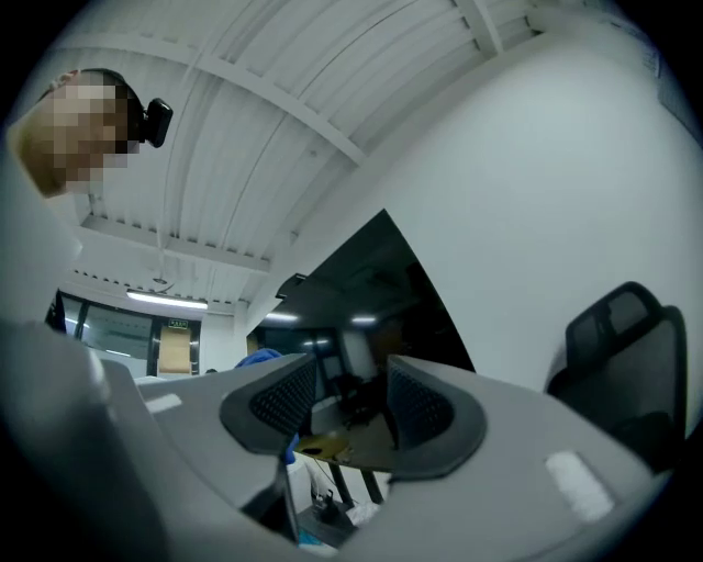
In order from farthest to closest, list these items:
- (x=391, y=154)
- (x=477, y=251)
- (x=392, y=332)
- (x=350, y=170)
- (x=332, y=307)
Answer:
(x=350, y=170) → (x=391, y=154) → (x=477, y=251) → (x=332, y=307) → (x=392, y=332)

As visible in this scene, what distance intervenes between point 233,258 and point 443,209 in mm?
2180

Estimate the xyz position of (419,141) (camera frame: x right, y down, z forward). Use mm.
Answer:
(434, -905, 886)

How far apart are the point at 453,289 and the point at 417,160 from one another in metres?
0.806

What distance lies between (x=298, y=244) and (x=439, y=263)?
1.436m

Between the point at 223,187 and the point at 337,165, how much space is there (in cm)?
106.0

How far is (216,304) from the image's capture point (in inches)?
101.24

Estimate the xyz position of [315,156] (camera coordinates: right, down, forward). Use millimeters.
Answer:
(-326, -1041, 1238)

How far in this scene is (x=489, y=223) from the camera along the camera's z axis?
59.4 centimetres

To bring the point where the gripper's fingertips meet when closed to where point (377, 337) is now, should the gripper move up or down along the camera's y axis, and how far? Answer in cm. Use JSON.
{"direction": "down", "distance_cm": 9.7}

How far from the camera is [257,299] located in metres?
2.411

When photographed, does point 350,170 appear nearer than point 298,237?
Yes

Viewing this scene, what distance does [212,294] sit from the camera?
236.9 centimetres

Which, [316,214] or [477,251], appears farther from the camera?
[316,214]

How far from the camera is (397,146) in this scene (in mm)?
1008

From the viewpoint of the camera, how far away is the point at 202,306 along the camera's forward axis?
6.042ft

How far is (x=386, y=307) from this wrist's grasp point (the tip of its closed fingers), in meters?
0.306

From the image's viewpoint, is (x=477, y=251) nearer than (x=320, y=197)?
Yes

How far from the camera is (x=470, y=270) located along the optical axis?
0.657 m

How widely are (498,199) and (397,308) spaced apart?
2.311 ft

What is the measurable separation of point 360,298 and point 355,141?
4.692 ft

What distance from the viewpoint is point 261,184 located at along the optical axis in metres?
1.293

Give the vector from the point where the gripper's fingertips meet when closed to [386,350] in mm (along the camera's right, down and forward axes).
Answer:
(84, 122, 266)

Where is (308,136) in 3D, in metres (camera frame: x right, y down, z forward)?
(-0.364, -1.123, 1.077)

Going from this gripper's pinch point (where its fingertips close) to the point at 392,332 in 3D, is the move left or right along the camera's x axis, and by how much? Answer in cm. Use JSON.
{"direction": "right", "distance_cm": 9.8}

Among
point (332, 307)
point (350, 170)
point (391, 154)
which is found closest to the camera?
point (332, 307)

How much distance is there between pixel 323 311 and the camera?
1.807 ft
